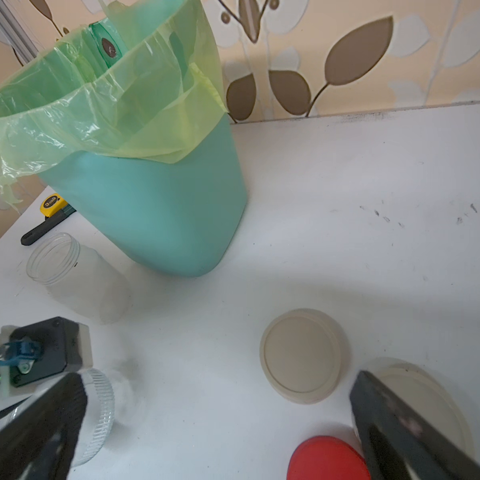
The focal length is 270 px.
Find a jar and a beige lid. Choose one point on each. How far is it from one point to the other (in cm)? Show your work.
Jar: pixel (84, 284), depth ≈ 33.2 cm
Beige lid: pixel (300, 351), depth ≈ 27.8 cm
Offset in the image plane ≈ 25.6 cm
Depth offset = 33.2 - 27.8 = 5.4 cm
Distance = sqrt(offset in the image plane^2 + depth offset^2) = sqrt(25.6^2 + 5.4^2) = 26.2 cm
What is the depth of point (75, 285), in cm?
32.5
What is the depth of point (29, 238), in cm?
58.9
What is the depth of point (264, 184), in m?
0.460
